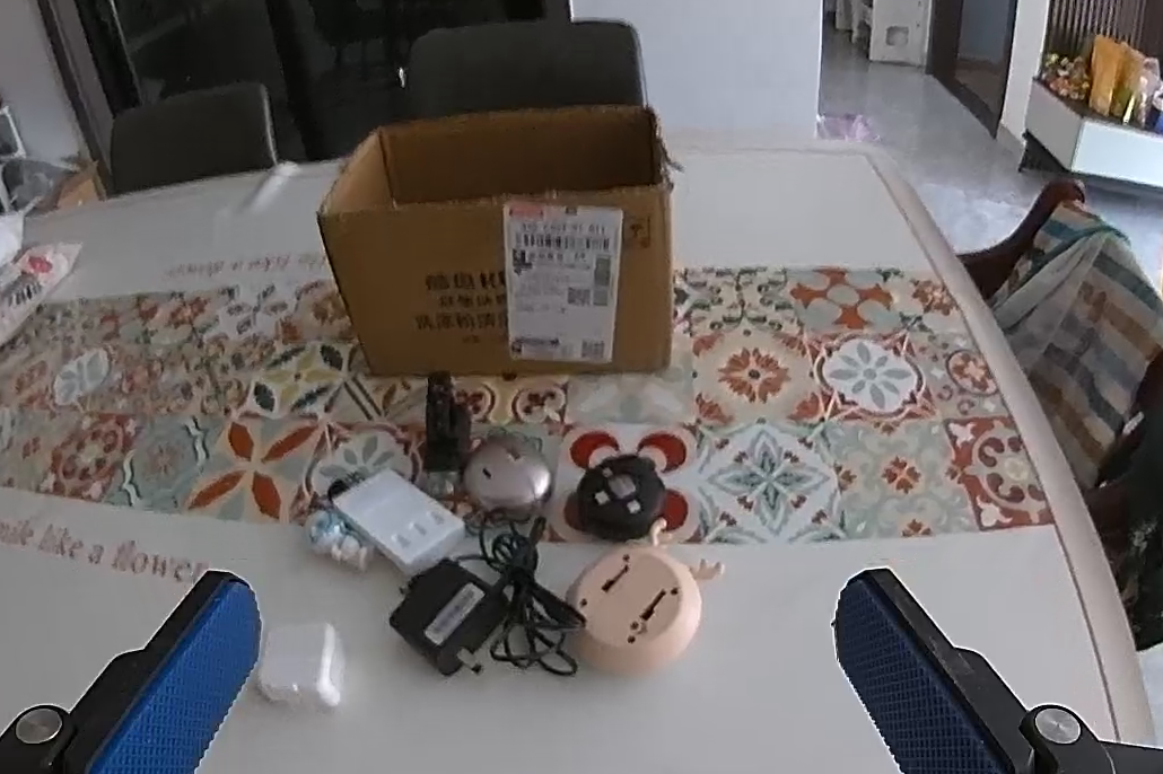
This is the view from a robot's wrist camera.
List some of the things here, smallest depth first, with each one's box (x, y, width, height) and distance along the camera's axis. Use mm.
- pink round device: [567, 538, 156, 137]; 334 mm
- black power adapter: [390, 560, 118, 117]; 347 mm
- black round device: [574, 454, 92, 89]; 396 mm
- silver computer mouse: [462, 436, 91, 78]; 417 mm
- brown cardboard box: [318, 106, 355, 269]; 429 mm
- dark gray chair: [108, 82, 170, 113]; 955 mm
- dark gray chair: [403, 19, 243, 99]; 956 mm
- brown cardboard box: [53, 160, 50, 50]; 1793 mm

